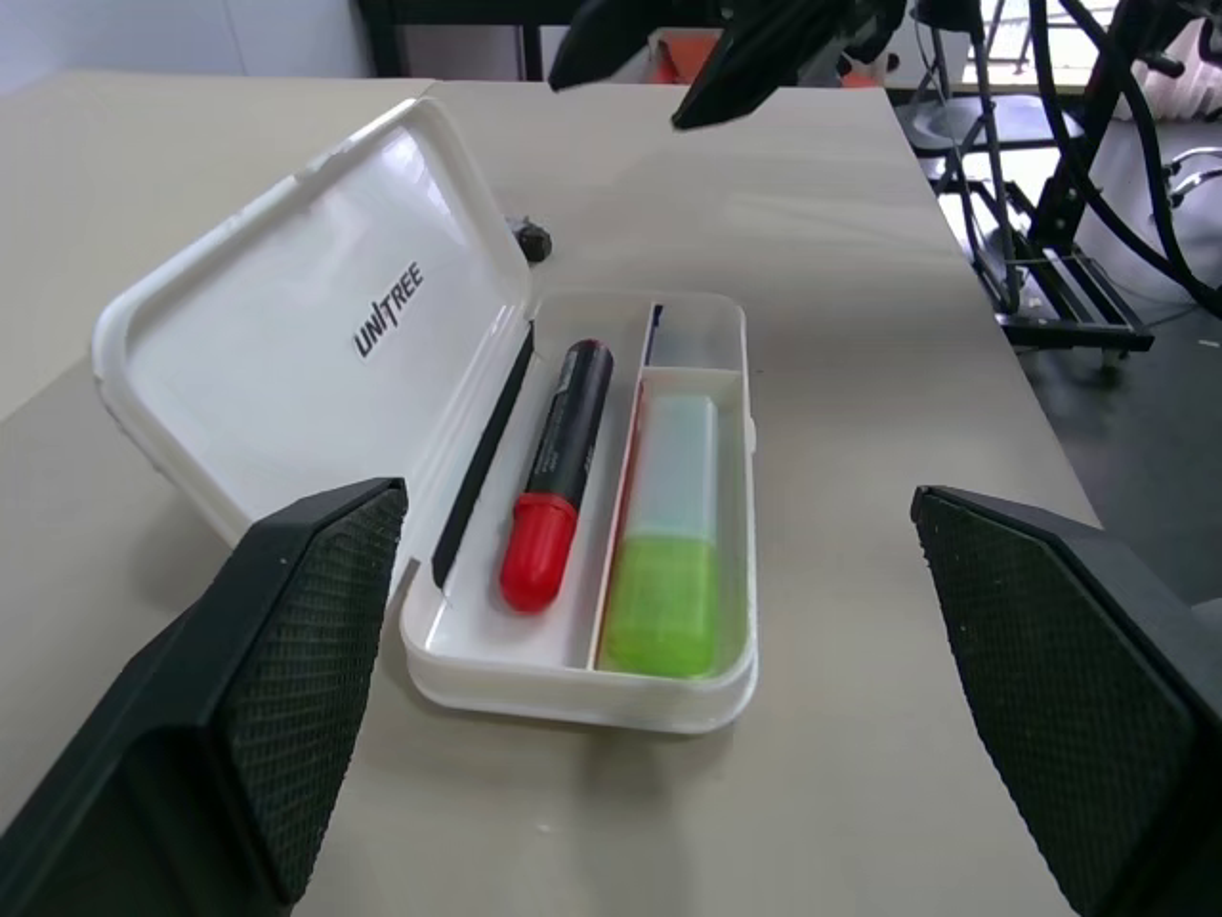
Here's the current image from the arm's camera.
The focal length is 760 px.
* **viewer distance to the lime-green highlighter (centimeters):** 17
* **sensor-to-black strip located at [472, 482] distance (centimeters):** 22
* **the black strip located at [472, 482] distance from the lime-green highlighter located at [659, 625] (centimeters):** 7
